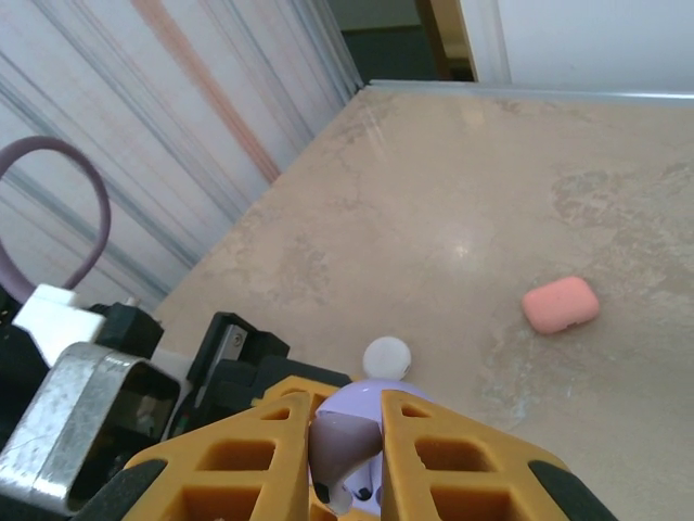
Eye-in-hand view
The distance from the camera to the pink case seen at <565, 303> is 38.1 cm.
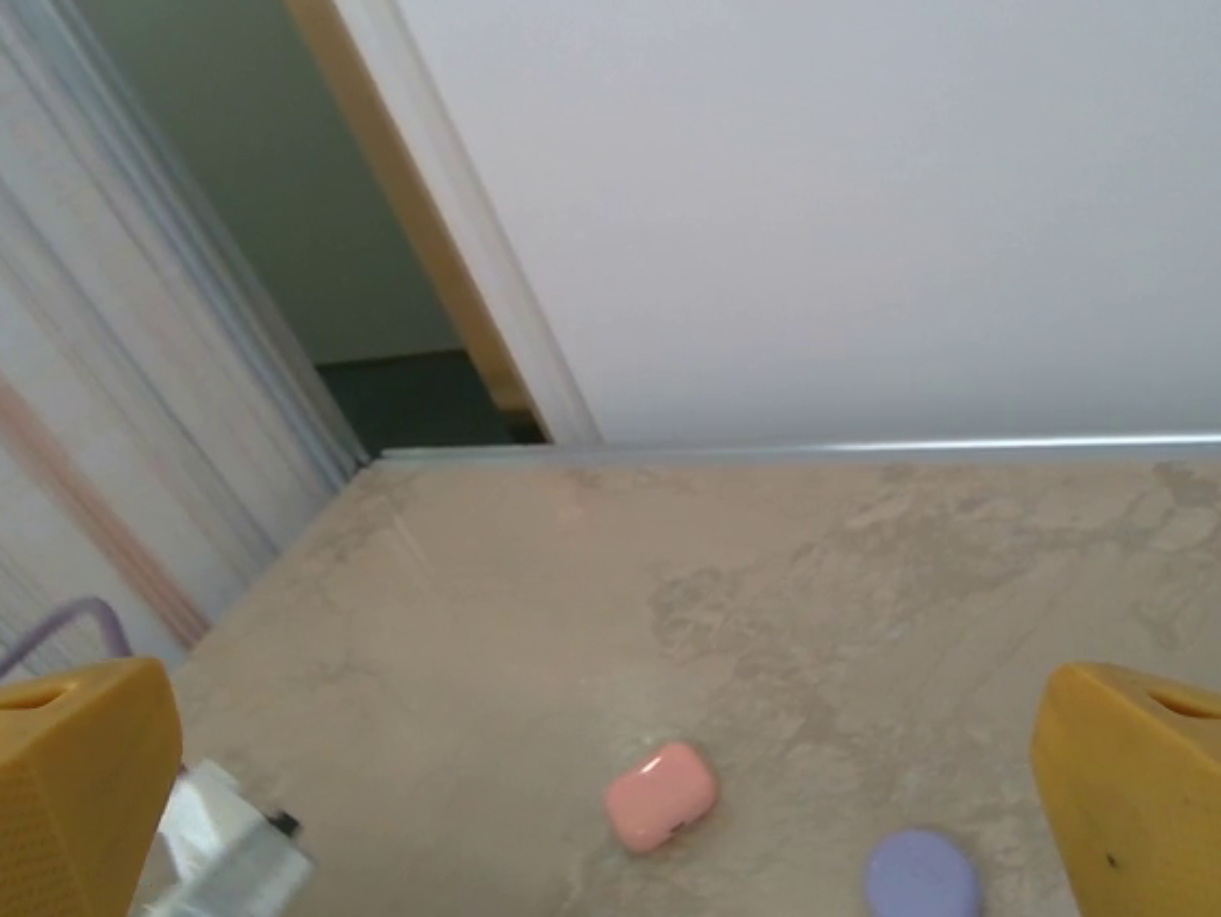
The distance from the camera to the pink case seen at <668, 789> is 46.1 cm.
